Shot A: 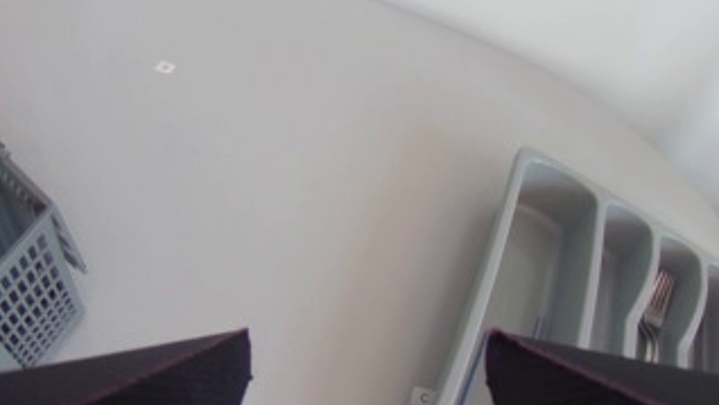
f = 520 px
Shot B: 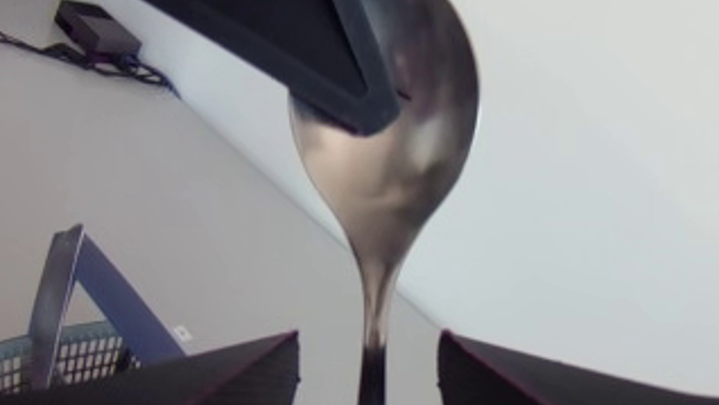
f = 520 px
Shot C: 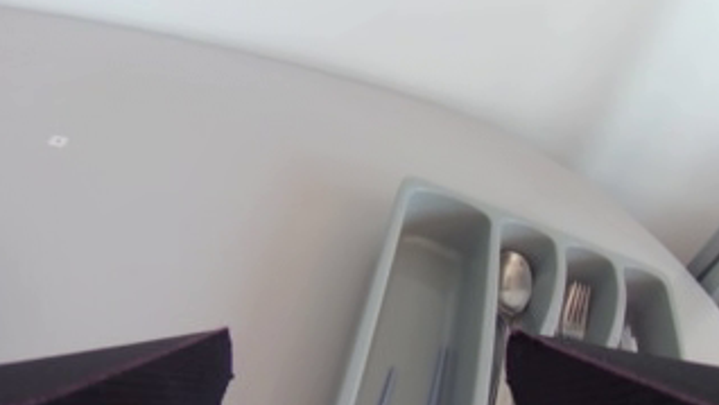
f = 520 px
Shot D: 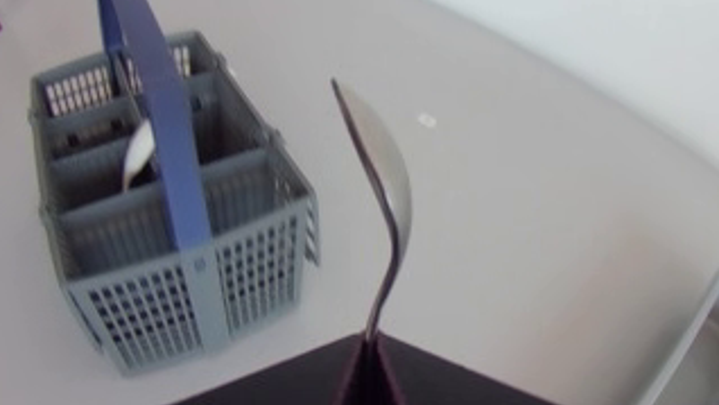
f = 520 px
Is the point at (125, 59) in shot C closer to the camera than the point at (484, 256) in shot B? Yes
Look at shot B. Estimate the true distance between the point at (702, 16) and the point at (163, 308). Around 0.754 meters
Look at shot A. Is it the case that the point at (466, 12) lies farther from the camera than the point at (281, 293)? Yes
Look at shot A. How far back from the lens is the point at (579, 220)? Around 0.431 meters
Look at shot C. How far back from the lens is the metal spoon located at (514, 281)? Around 0.431 meters
